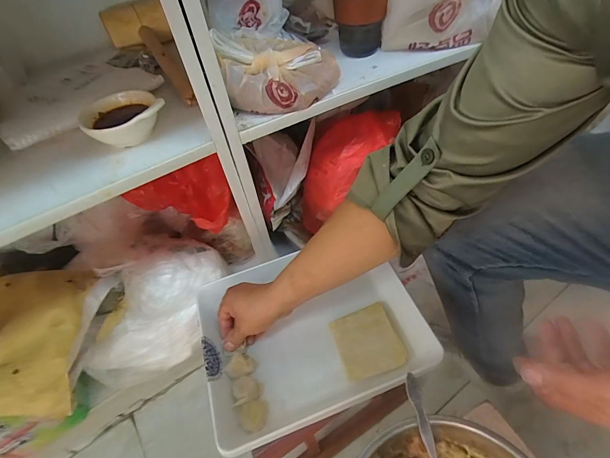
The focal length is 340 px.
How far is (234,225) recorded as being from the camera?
0.78m

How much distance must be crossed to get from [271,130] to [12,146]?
0.34 meters

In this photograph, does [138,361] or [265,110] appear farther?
[138,361]

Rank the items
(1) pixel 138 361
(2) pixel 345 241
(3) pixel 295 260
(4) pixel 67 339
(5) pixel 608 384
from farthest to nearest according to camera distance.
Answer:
(1) pixel 138 361 → (4) pixel 67 339 → (3) pixel 295 260 → (2) pixel 345 241 → (5) pixel 608 384

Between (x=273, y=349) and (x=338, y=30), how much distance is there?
0.56 m

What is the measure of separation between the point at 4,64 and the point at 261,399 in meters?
0.67

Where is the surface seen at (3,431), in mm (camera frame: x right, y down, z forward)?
(-484, 322, 570)

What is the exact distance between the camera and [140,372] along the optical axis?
2.181ft

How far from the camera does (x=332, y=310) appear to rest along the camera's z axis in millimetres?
579

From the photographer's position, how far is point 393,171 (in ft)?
1.12

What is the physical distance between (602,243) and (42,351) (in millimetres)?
792

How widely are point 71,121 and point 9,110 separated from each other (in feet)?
0.41

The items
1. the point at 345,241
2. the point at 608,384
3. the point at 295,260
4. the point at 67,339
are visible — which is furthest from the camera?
the point at 67,339

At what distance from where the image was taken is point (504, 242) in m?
0.42

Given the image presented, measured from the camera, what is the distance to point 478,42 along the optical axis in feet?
1.81

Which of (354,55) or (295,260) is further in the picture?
(354,55)

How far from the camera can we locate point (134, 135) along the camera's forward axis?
1.476ft

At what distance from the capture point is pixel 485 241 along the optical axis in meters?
0.43

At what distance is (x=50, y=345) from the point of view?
560 mm

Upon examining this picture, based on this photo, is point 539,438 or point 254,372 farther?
point 539,438

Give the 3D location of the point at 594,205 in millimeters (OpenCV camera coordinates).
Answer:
(322, -27, 372)

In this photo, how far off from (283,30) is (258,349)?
1.696 ft

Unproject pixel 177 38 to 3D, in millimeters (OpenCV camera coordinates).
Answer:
(-138, -206, 360)
